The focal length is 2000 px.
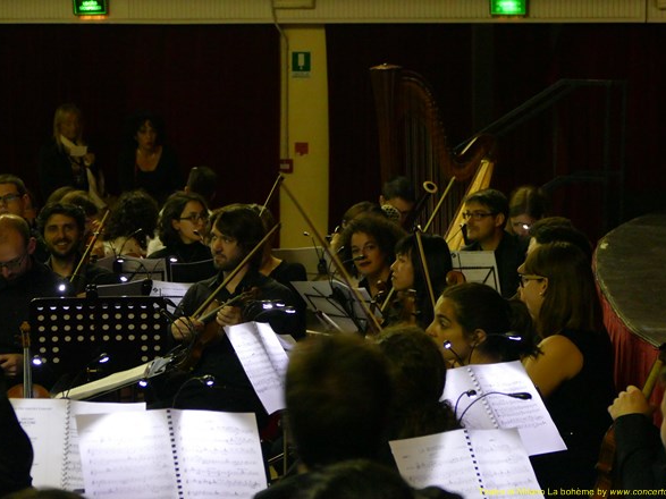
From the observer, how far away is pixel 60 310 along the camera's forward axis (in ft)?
25.1

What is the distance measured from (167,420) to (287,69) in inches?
524

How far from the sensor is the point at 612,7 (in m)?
17.2

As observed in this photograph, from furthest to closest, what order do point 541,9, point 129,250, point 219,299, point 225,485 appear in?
1. point 541,9
2. point 129,250
3. point 219,299
4. point 225,485

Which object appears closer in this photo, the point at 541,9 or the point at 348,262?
the point at 348,262

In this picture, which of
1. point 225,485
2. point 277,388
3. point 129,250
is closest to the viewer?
point 225,485

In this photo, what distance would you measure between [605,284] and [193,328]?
2114 mm

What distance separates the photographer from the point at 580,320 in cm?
688

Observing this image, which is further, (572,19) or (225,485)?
(572,19)

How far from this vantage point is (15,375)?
835 cm

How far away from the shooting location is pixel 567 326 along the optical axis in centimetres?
690

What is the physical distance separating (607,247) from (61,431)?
639 centimetres

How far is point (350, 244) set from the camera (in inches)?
375

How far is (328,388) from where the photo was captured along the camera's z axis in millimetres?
3592

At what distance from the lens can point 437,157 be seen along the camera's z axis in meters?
12.7

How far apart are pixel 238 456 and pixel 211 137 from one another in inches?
536

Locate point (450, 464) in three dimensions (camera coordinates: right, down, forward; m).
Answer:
(0.27, 0.49, 4.59)

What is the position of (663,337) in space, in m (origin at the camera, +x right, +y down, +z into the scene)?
(1.18, 0.31, 7.17)

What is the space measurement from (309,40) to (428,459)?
13.5 metres

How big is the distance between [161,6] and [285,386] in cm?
1413

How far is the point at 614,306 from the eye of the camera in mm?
8380

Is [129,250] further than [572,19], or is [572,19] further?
[572,19]

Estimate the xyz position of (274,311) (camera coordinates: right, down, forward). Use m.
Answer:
(-0.25, 0.27, 8.61)
